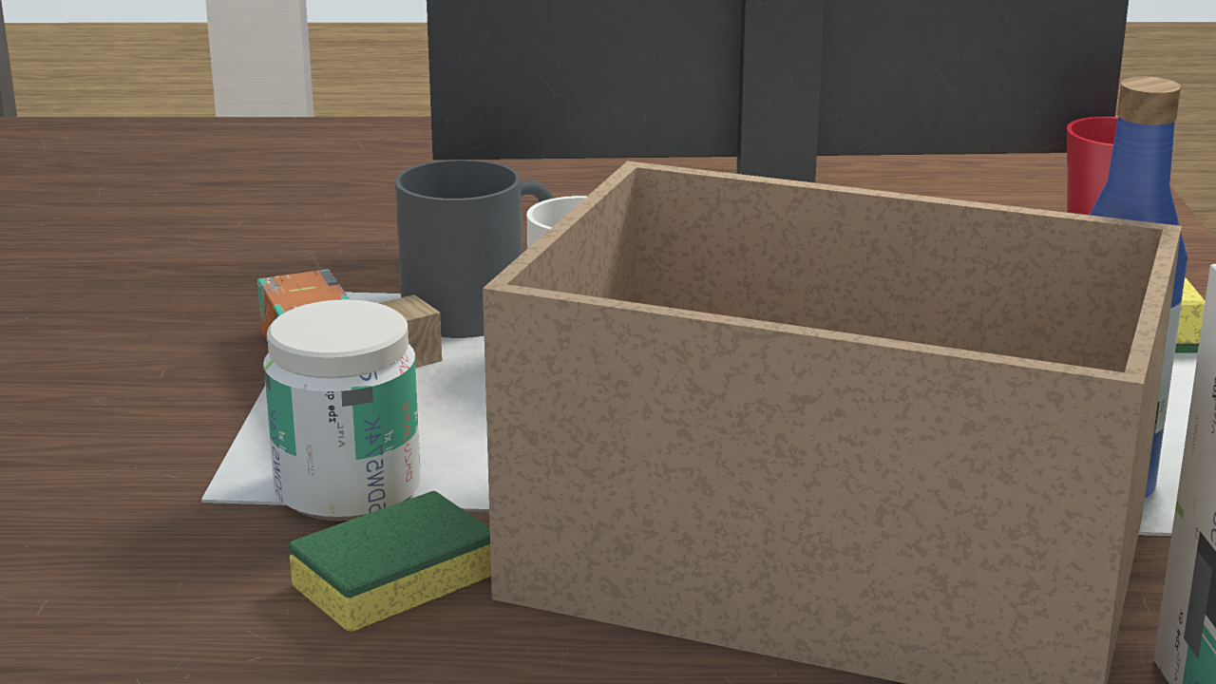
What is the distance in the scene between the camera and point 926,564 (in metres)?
0.832

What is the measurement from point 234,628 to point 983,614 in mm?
363

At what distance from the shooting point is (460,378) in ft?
3.828

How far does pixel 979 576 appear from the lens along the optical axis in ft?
2.705

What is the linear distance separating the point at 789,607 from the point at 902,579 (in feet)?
0.192

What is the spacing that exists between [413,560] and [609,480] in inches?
4.48

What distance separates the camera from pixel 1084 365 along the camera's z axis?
38.26 inches

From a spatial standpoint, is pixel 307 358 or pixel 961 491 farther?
pixel 307 358

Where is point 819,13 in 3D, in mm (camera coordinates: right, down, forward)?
(148, -229, 1280)

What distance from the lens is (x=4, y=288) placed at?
130.9 cm

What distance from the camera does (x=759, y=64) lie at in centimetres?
129.4

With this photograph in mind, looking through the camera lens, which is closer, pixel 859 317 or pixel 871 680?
pixel 871 680

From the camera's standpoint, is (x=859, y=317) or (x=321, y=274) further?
(x=321, y=274)

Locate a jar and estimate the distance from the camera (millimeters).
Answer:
(342, 408), 966 millimeters

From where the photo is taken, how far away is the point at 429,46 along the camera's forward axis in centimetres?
130.7

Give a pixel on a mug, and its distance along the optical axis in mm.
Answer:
(459,235), 1194 mm

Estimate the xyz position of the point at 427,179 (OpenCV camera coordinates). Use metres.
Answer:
(-0.124, -0.111, 1.255)

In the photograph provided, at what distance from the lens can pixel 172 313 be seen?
1267mm

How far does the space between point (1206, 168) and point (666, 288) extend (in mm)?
3565
